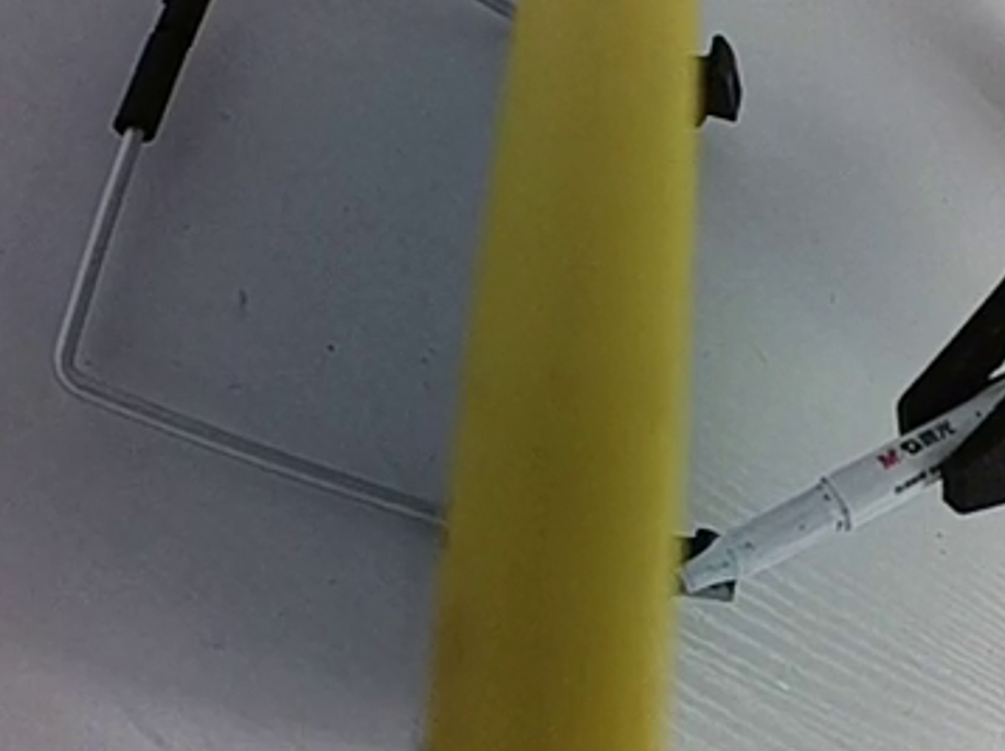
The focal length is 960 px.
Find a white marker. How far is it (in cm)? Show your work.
Position in the image: (868, 488)
Opposite edges: (684, 592), (980, 424)
Size in the image = sqrt((980 - 684)**2 + (592 - 424)**2) = 340 px
Physical size ~ 5.8 cm
Depth = focal length * physical size / size in the image = 960 * 5.8 / 340 = 16.4 cm
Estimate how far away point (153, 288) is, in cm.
20.3
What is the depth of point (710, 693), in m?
0.244
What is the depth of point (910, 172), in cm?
37.9
